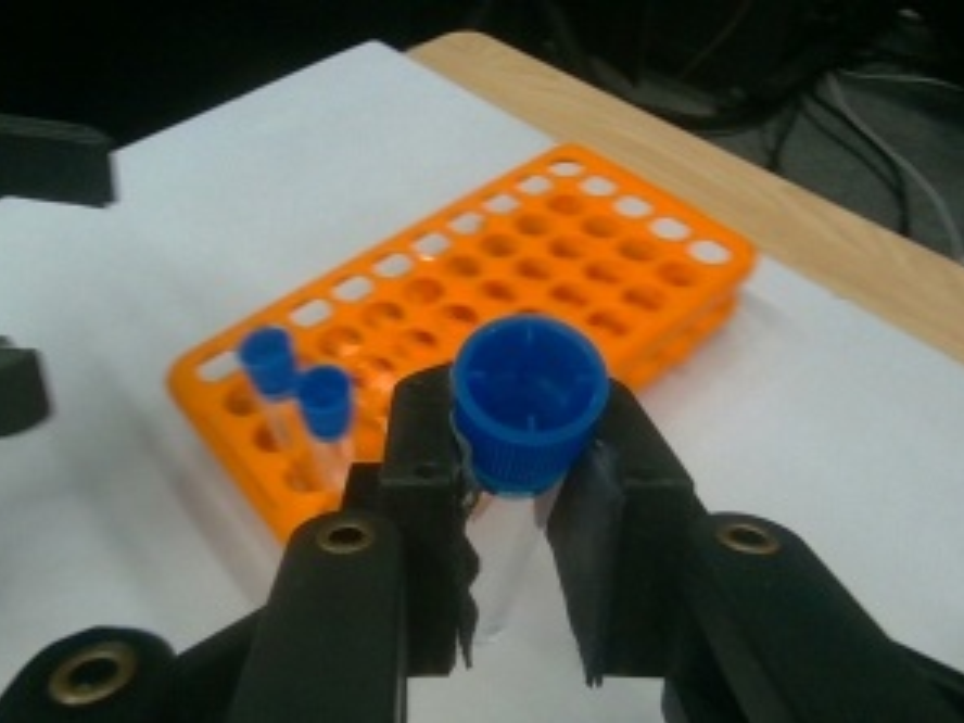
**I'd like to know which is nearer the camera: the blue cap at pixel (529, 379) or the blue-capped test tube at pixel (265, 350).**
blue cap

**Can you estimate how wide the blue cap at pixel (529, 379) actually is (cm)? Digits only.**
1.7

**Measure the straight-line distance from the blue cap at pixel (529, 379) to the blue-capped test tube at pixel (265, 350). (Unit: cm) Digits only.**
12.9

